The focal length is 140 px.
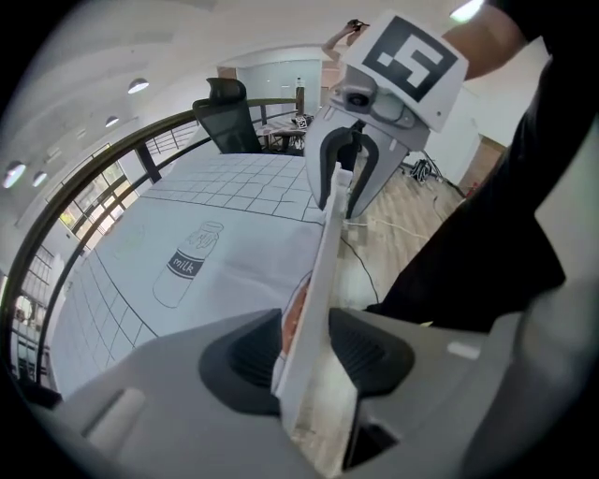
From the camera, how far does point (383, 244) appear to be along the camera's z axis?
1.188m

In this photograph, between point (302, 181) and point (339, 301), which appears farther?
point (339, 301)

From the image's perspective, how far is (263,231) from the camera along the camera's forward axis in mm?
270

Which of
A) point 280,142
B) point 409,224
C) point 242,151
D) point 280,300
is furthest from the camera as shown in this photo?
point 409,224

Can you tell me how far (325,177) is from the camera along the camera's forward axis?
0.468 feet

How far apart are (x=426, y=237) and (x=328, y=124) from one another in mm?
1749

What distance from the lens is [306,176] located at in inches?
16.32

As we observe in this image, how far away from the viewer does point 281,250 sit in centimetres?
24.3

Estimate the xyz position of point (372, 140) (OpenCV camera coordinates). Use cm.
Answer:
(6.6, -9.4, 11.0)

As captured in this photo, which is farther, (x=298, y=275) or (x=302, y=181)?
(x=302, y=181)

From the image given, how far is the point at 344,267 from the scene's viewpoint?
1056 millimetres

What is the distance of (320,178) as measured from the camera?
0.145 metres

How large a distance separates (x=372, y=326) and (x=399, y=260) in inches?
51.43

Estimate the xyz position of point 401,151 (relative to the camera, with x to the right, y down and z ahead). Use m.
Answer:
(0.094, -0.084, 0.104)

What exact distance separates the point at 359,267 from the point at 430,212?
5.014ft

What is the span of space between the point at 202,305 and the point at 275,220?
0.204m

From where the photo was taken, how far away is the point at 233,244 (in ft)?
0.816

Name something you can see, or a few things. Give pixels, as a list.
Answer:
- rail (323, 271)
